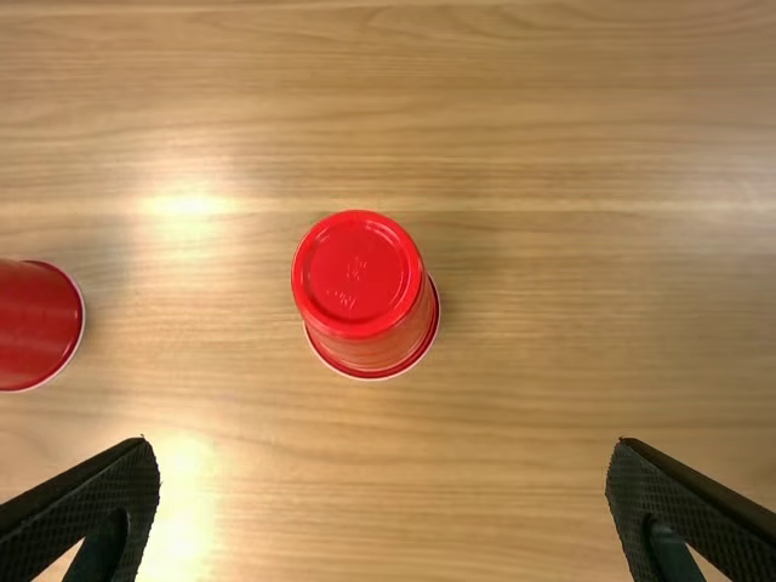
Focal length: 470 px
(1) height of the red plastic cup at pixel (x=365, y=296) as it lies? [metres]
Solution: 0.114
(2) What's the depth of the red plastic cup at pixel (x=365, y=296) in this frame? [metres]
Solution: 0.219
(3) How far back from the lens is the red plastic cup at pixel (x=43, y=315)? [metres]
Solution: 0.307
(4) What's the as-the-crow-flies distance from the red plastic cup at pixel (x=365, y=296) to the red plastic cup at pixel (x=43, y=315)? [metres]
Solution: 0.233
